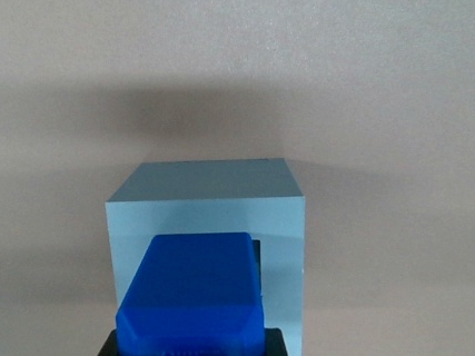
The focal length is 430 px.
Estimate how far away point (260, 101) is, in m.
0.256
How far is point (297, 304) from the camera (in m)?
0.206
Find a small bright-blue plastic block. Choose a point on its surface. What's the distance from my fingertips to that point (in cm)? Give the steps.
Where the fingertips would meet: pixel (199, 339), depth: about 15.5 cm
Small bright-blue plastic block: pixel (190, 314), depth: about 13.7 cm
Ahead = object depth - fingertip depth = 13.7 - 15.5 = -1.8 cm
Right of the fingertips: about -0.2 cm
Down from the fingertips: about -1.4 cm
Distance = sqrt(ahead^2 + right^2 + down^2) = sqrt((-1.8)^2 + (-0.2)^2 + (-1.4)^2) = 2.3 cm
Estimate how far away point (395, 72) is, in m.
0.250
